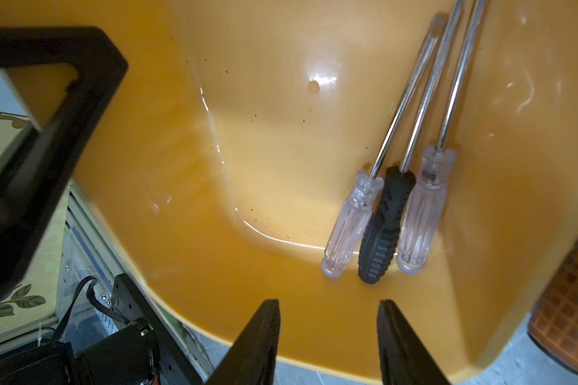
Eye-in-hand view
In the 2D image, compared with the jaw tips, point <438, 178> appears higher.
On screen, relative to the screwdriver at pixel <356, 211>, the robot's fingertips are lower.
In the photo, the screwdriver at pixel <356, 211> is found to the right of the gripper.
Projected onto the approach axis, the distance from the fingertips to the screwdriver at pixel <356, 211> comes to 5.6 cm.
